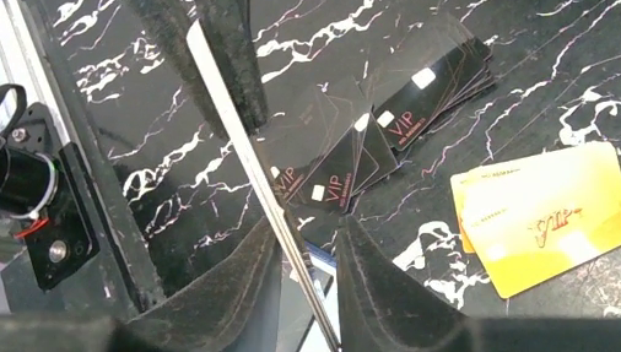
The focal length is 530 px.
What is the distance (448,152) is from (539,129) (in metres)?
0.061

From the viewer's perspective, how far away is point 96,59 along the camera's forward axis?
1.811 ft

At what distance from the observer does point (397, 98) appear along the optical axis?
15.35 inches

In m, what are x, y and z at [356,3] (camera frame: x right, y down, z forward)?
(0.038, -0.144, 0.437)

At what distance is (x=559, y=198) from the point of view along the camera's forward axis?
32.2cm

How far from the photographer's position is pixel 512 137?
0.356m

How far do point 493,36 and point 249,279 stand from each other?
0.340m

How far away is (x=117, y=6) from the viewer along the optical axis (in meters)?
0.561

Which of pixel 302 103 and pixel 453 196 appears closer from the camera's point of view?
pixel 453 196

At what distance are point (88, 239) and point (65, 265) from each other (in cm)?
3.3

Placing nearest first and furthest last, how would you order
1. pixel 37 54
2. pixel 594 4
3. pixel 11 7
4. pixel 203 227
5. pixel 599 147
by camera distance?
pixel 599 147, pixel 594 4, pixel 203 227, pixel 37 54, pixel 11 7

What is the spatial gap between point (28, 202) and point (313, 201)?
0.274 metres

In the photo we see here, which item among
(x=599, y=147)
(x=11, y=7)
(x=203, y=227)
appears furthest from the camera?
(x=11, y=7)

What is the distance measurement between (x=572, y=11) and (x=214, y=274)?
35.4cm

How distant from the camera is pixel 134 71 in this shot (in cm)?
52.4

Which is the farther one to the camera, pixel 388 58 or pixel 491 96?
pixel 388 58

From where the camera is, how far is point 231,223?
1.414 ft

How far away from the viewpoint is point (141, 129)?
1.638ft

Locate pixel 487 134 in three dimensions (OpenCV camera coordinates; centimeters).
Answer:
(12.2, -2.9, 36.4)

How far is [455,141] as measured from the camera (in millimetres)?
372

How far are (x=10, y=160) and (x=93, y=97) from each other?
0.106 meters

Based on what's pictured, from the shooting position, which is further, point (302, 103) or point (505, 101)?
point (302, 103)

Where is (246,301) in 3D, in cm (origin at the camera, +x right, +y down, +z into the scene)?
(-1.0, 2.0, 8.7)
